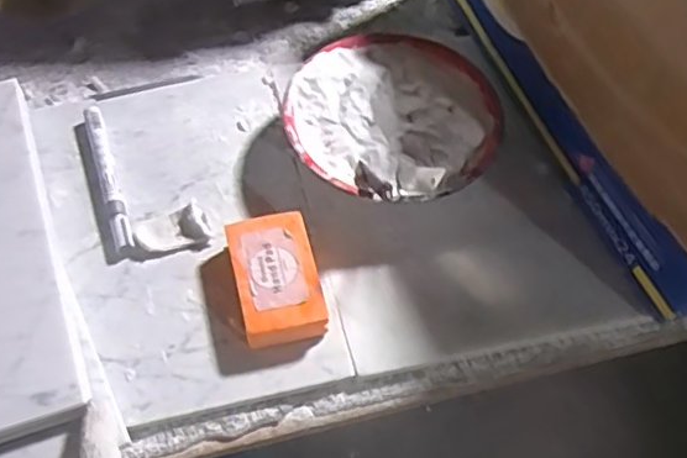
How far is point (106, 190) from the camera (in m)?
0.554
